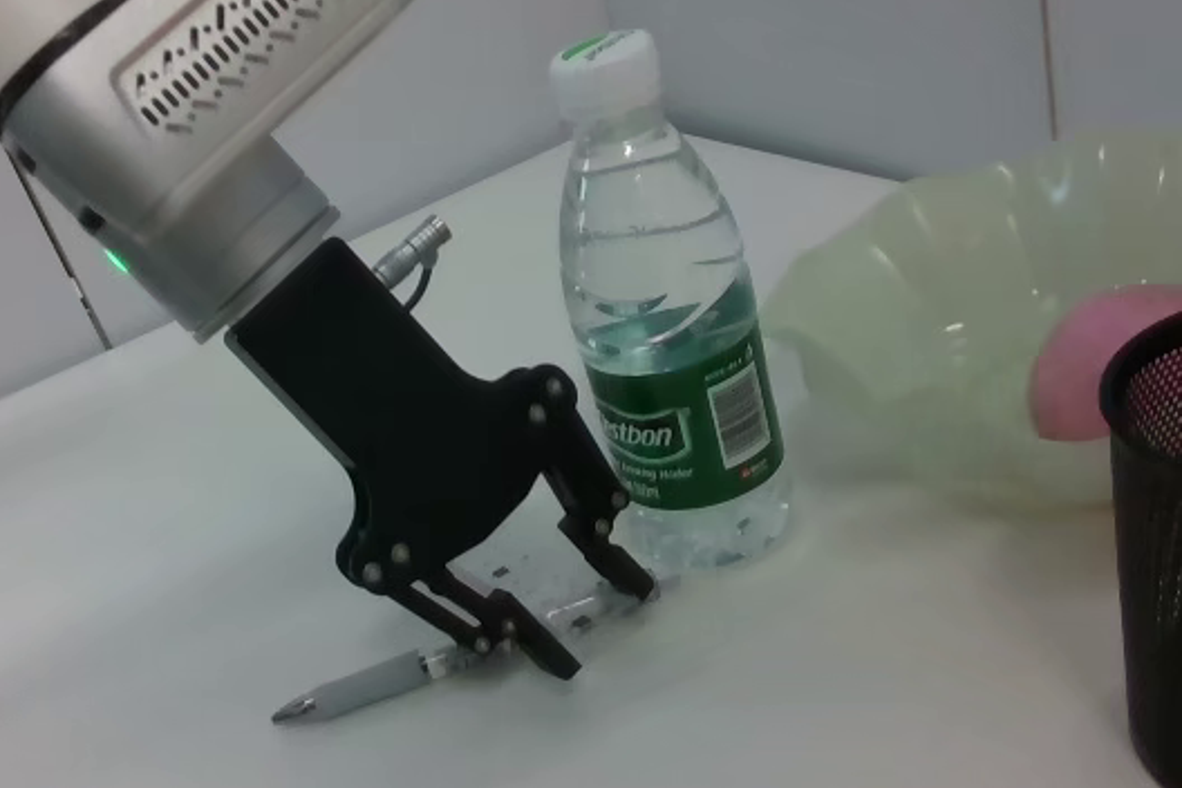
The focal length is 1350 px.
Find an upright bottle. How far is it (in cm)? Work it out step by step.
Pixel: (665, 330)
Edge pixels: (595, 38), (726, 564)
Size in the image = √((726 − 595)² + (564 − 38)²) = 542 px
Real size ≈ 17.9 cm
Depth = focal length × real size / size in the image = 1350 × 17.9 / 542 = 44.6 cm
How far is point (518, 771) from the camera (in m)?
0.41
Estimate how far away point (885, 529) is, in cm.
46.3
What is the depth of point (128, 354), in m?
0.81
